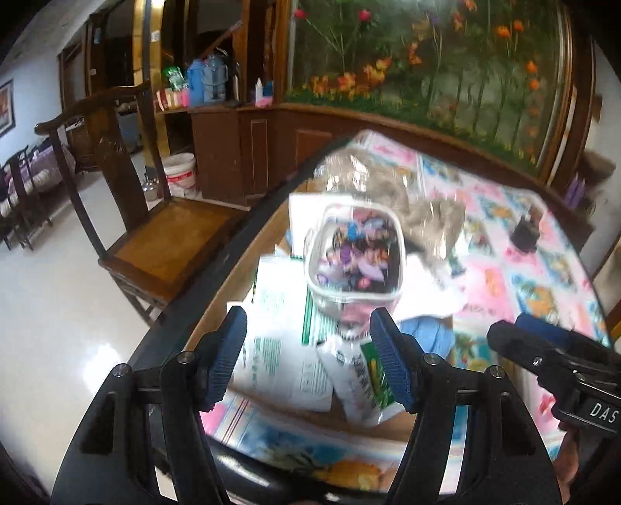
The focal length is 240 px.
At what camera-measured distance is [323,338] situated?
16.7cm

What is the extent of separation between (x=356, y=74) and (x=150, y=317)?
1.625m

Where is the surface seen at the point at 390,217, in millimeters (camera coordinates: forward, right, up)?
(189, 69, 30)

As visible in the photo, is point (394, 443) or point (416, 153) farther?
point (416, 153)

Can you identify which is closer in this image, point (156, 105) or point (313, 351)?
point (313, 351)

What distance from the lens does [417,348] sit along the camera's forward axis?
3.13 inches

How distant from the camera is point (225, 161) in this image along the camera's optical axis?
1.474 meters

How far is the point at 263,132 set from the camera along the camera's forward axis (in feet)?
4.495

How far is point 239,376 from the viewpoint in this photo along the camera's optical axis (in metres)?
0.168

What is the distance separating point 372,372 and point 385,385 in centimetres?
1.8

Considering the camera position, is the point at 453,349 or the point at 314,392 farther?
the point at 453,349

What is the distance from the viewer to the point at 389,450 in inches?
5.25

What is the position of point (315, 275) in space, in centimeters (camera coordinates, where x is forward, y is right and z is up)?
(15.0, 0.5, -1.3)

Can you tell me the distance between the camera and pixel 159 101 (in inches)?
51.03

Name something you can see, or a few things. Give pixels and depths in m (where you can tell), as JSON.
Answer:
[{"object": "cardboard box", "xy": [217, 295], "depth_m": 0.192}, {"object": "plastic bag", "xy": [392, 190], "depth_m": 0.217}, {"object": "chair", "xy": [155, 241], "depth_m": 0.663}, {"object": "clear pouch", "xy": [355, 256]}]

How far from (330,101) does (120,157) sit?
45.29 inches

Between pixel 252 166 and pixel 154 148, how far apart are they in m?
0.866

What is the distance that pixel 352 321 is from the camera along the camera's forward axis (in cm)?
15.2
